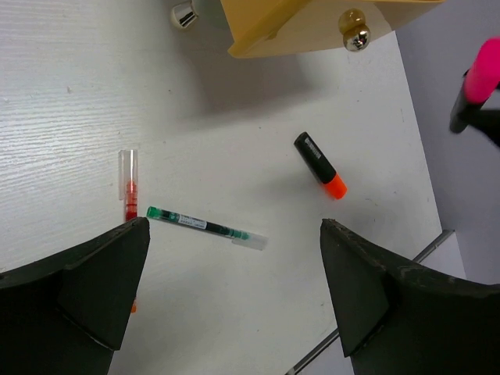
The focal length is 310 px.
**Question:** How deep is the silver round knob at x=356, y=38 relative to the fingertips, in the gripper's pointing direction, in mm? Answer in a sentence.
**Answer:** In the pointing direction, the distance still to close between the jaws and the silver round knob at x=356, y=38 is 184mm.

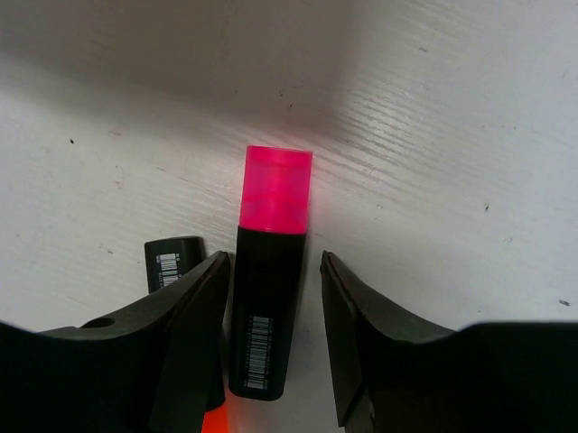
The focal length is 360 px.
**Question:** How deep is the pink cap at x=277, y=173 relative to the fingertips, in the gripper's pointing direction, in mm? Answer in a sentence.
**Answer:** In the pointing direction, the distance still to close between the jaws and the pink cap at x=277, y=173 is 17mm.

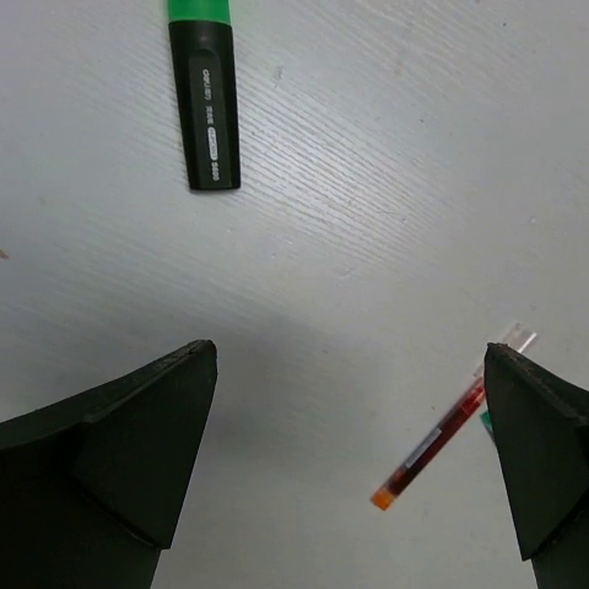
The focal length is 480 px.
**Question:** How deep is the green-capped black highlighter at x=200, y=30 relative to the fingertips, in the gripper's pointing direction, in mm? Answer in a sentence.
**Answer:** In the pointing direction, the distance still to close between the jaws and the green-capped black highlighter at x=200, y=30 is 142mm.

